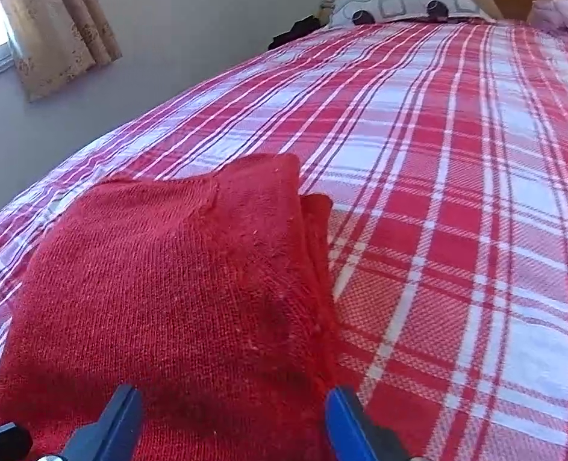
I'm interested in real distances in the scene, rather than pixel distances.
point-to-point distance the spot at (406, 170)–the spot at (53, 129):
136.9 centimetres
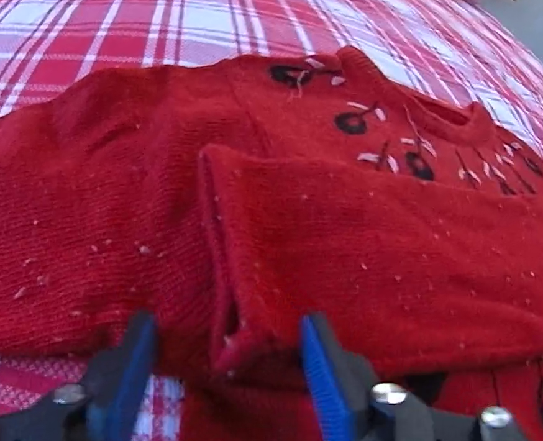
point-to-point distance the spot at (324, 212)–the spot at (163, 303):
7.5 centimetres
